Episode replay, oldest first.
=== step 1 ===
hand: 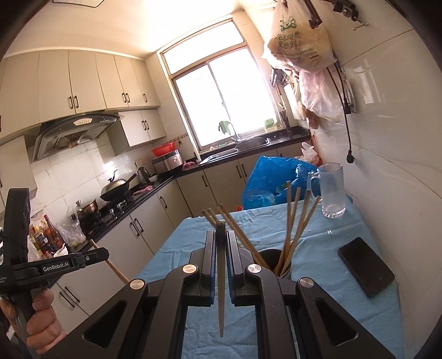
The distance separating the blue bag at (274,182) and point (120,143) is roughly 1.6 meters.
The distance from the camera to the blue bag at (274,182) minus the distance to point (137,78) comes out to -0.8 meters.
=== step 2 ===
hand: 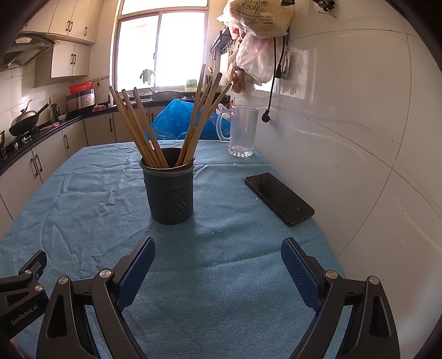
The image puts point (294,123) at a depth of 0.5 meters.
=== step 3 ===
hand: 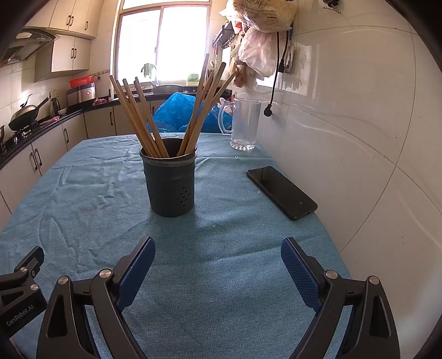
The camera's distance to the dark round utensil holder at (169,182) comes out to 0.2 meters.
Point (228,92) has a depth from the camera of 1.4 meters.
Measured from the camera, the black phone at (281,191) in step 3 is 0.3 meters away.
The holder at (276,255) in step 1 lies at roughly 0.3 meters from the camera.
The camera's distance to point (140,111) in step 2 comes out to 0.2 meters.
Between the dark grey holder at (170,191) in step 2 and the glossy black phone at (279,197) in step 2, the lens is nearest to the dark grey holder.
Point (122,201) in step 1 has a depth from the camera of 1.4 meters.
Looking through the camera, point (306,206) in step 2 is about 0.3 meters away.
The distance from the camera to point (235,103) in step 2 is 1.2 meters.
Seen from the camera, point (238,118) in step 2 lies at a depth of 0.5 meters.
